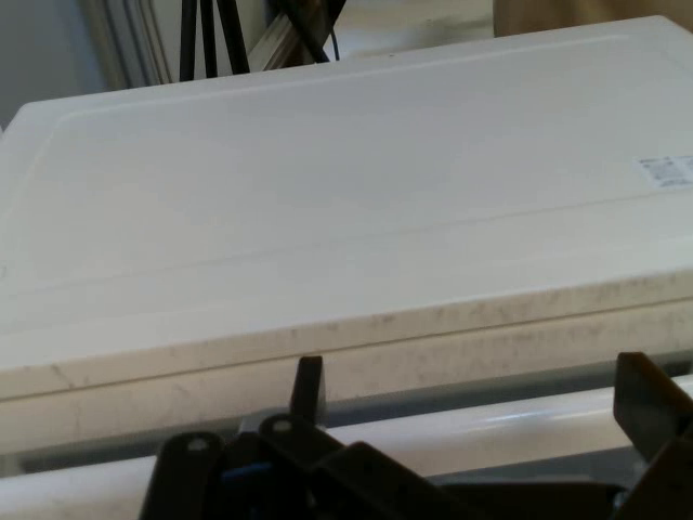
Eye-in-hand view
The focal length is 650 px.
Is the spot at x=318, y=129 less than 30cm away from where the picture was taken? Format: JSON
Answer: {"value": false}
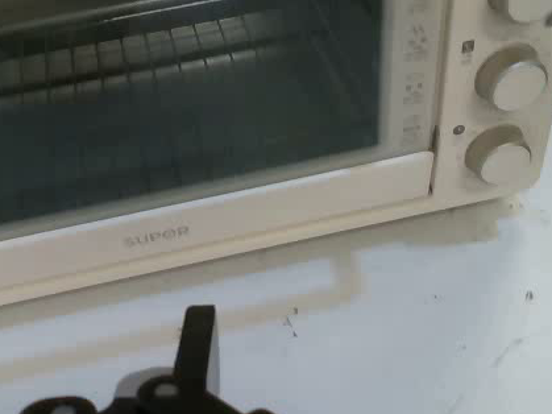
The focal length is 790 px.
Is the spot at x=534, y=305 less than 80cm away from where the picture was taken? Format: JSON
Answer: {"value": true}
